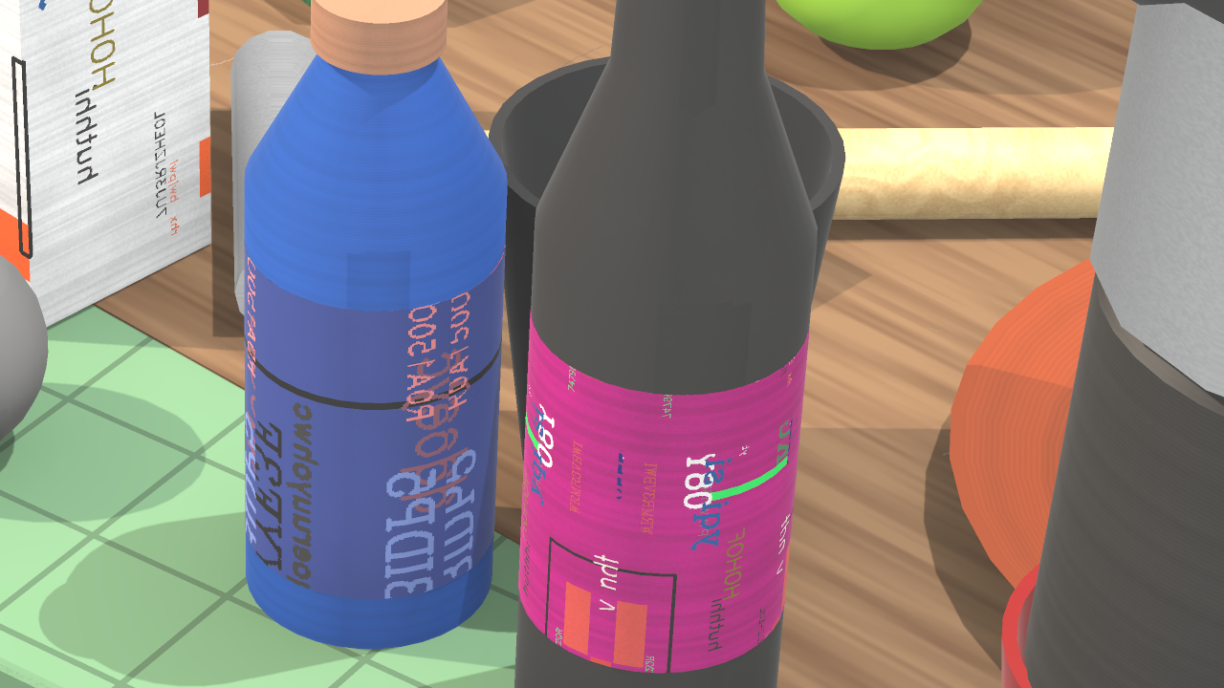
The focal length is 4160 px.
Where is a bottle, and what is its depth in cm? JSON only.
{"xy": [373, 337], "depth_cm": 92.5}
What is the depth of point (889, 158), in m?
1.120
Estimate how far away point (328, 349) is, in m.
0.929
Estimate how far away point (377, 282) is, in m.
0.917
